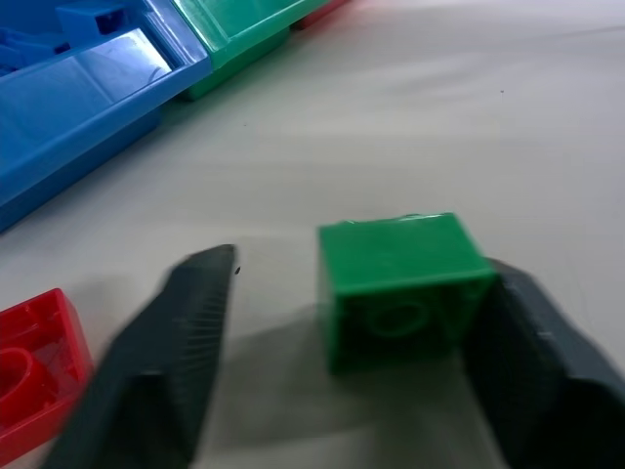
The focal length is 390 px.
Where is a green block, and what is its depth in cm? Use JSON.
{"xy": [398, 282], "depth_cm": 7.4}
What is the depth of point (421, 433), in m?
0.083
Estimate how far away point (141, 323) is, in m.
0.066
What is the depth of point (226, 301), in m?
0.090
